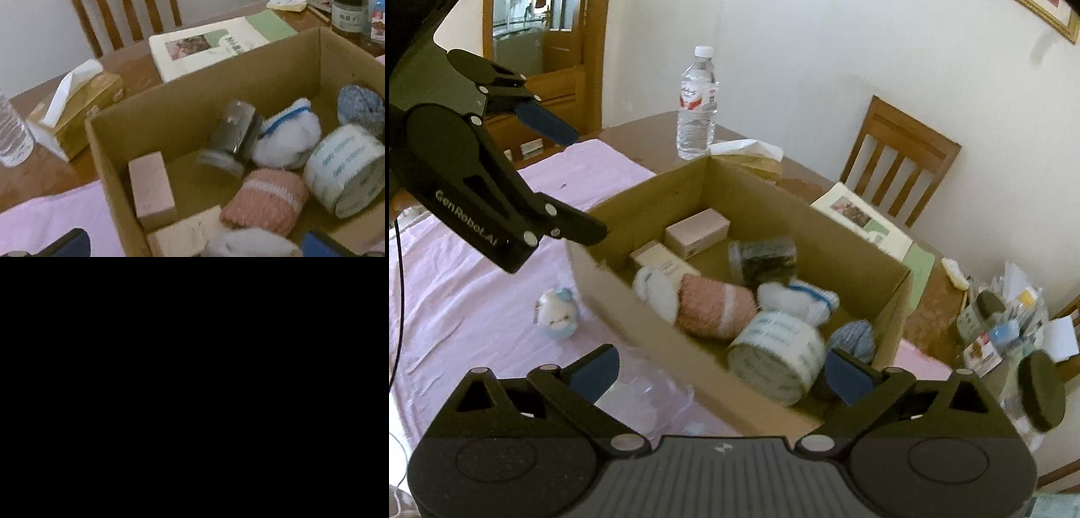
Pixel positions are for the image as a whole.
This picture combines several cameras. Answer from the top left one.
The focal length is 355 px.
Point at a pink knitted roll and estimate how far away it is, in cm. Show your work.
Pixel: (266, 200)
Endpoints: (235, 195), (304, 206)
Size in pixels = √((304 - 235)² + (206 - 195)²) = 70 px
Real size ≈ 6.6 cm
Depth = focal length × real size / size in pixels = 355 × 6.6 / 70 = 33.5 cm
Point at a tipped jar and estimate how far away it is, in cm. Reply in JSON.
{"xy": [231, 135], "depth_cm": 35.2}
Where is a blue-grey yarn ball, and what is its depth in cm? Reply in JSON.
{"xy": [361, 104], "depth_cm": 32.2}
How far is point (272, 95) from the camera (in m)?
0.412
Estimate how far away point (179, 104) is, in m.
0.367
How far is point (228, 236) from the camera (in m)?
0.270
